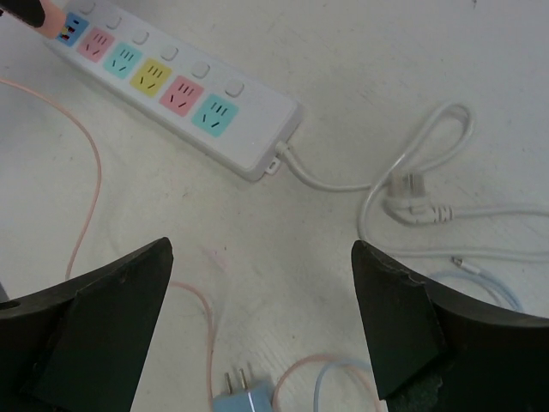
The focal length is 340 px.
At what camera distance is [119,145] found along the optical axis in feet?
1.158

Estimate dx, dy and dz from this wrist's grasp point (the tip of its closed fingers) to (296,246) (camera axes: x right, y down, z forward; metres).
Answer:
(0.025, 0.015, 0.145)

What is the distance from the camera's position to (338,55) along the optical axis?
1.079 feet

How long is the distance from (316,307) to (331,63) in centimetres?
23.2

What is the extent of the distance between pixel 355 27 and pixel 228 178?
0.198m

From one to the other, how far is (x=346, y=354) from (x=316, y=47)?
0.288 m

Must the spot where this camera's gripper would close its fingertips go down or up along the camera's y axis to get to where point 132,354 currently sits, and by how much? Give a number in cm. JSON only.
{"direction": "down", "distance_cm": 3.1}

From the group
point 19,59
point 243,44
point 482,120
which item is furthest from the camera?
point 19,59

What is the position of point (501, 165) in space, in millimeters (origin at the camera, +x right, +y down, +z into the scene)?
(189, -38, 278)

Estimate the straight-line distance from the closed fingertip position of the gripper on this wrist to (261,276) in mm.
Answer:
150

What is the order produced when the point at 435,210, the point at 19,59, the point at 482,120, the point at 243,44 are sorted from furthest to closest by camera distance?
1. the point at 19,59
2. the point at 243,44
3. the point at 482,120
4. the point at 435,210

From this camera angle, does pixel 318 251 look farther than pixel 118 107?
No

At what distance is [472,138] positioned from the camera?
0.287 meters

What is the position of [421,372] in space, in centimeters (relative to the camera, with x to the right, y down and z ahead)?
(3.5, 3.9, 8.0)

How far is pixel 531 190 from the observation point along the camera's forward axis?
0.883ft

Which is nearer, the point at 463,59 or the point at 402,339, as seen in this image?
the point at 402,339

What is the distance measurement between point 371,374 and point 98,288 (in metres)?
0.236

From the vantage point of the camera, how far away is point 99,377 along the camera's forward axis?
0.297ft

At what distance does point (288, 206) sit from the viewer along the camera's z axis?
304mm

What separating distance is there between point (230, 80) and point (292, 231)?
15.0 cm

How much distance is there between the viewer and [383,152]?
0.980 feet

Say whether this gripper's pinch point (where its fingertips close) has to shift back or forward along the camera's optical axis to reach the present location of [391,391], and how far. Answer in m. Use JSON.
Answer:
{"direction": "back", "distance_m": 0.049}

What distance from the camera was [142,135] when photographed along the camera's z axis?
1.150 feet

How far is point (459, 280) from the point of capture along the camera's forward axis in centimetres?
26.4

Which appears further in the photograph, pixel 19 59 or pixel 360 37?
pixel 19 59

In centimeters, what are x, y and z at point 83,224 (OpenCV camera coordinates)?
(-19.5, 1.4, 34.0)

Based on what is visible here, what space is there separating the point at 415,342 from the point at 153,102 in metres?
0.314
